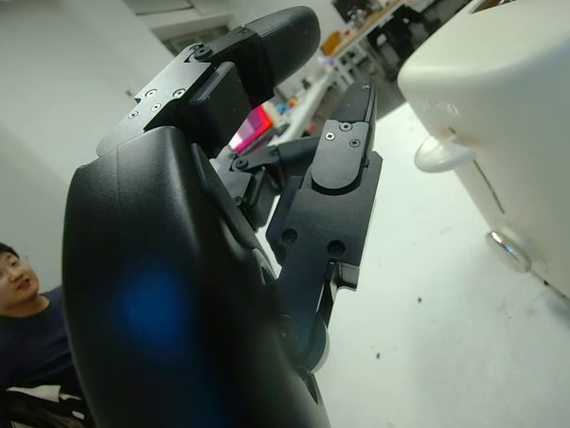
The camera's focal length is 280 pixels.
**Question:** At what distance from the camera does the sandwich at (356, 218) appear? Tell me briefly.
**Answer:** No sandwich in view, so I can't say.

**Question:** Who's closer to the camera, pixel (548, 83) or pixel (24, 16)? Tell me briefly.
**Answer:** Pixel (548, 83) is closest.

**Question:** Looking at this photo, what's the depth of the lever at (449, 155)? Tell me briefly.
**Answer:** It's about 5.8 inches away.

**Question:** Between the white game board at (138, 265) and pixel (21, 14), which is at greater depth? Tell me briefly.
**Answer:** I'd need a view that shows the white game board, and this one doesn't.

